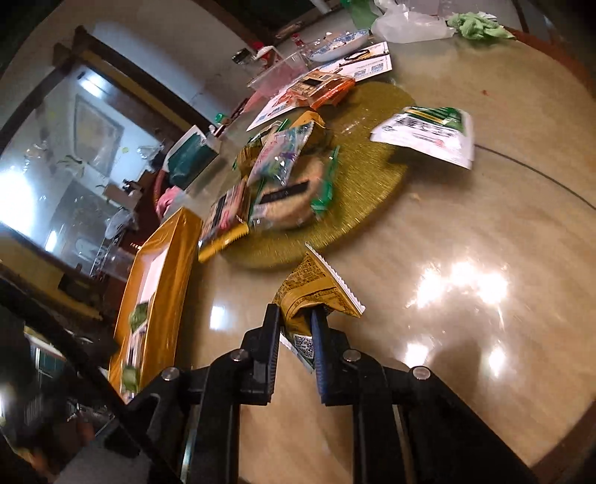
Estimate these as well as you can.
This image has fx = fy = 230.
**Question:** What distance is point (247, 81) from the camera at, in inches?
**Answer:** 54.1 in

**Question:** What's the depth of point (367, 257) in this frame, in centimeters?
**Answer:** 17.7 cm

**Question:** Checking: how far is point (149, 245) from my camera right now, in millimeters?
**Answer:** 403 mm

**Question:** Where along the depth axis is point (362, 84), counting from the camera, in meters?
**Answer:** 0.266 m

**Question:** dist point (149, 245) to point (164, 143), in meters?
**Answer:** 1.507 m

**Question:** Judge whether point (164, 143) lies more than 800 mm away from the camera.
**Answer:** Yes

